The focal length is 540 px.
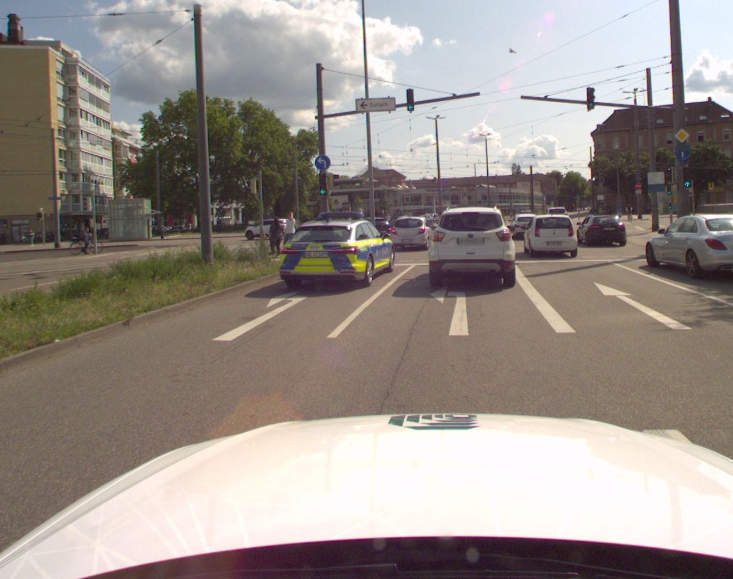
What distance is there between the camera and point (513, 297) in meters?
9.75

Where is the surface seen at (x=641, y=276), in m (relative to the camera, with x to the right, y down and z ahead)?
(6.52, -0.28, 12.16)

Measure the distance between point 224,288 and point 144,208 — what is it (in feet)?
165

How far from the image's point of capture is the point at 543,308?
27.7 feet

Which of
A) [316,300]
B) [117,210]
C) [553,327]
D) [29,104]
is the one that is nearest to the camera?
[553,327]

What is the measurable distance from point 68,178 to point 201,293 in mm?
70507

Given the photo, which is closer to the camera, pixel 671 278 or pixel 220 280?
pixel 671 278

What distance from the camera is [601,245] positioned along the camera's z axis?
24081mm

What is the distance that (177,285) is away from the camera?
1219 centimetres

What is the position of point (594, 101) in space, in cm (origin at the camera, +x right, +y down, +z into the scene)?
(865, -695, 1880)

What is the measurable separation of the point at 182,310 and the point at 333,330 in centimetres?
329

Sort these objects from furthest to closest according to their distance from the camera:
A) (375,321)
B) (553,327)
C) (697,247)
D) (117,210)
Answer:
(117,210) → (697,247) → (375,321) → (553,327)

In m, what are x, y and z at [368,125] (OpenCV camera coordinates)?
(0.18, -8.28, 26.99)

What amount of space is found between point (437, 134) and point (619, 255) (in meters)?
51.8

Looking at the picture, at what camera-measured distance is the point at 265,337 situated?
7.16m

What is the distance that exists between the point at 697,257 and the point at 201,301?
10.3 meters

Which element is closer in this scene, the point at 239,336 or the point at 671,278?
the point at 239,336

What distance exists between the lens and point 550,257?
712 inches

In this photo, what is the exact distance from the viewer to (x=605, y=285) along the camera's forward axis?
10.9 meters

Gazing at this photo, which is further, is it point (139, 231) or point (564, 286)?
point (139, 231)

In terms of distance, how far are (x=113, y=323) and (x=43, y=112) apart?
69.9 m

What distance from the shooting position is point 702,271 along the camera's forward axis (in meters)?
11.2

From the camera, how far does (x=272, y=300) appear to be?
10344 mm
